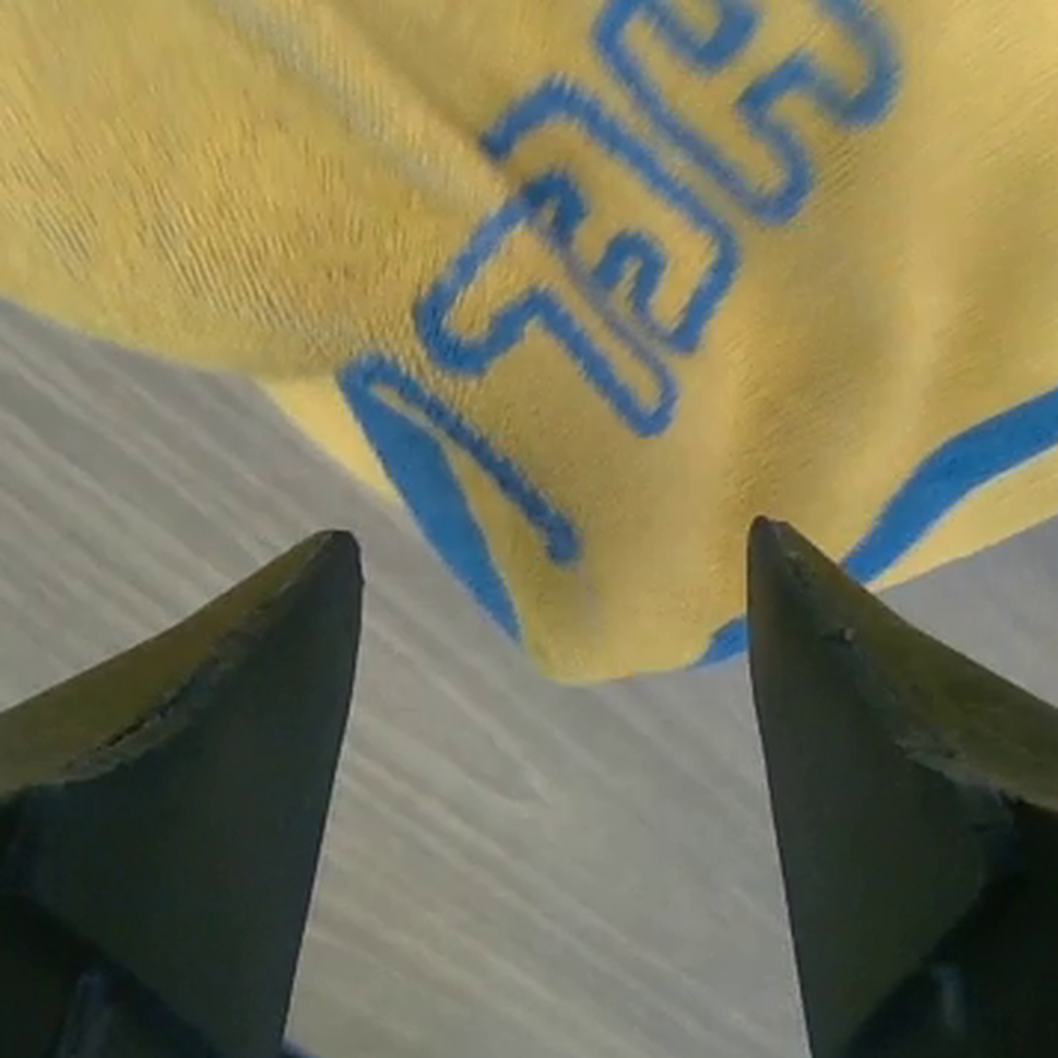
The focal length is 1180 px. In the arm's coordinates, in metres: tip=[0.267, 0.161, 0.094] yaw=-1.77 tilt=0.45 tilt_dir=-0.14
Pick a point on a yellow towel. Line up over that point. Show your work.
Yellow towel: at (683, 108)
Going straight down, the gripper lands at: (573, 370)
Error right in the picture ≈ 0.019 m
Error up in the picture ≈ 0.045 m
Picture right, in the arm's axes = (cos(yaw), sin(yaw)) = (cos(-1.77), sin(-1.77)) = (-0.198, -0.980)
Picture up, in the arm's axes = (-sin(yaw), cos(yaw)) = (0.980, -0.198)
Move = error right × picture right + error up × picture up = 0.019 × (-0.198, -0.980) + 0.045 × (0.980, -0.198) = (0.040, -0.028) m
Goal = tip + move = (0.267, 0.161) + (0.040, -0.028) = (0.307, 0.133) m
Length of the move = √(0.040² + (-0.028)²) = 0.049 m
Already lined up (within 0.02 m)? 0.049 ≥ 0.02, so no
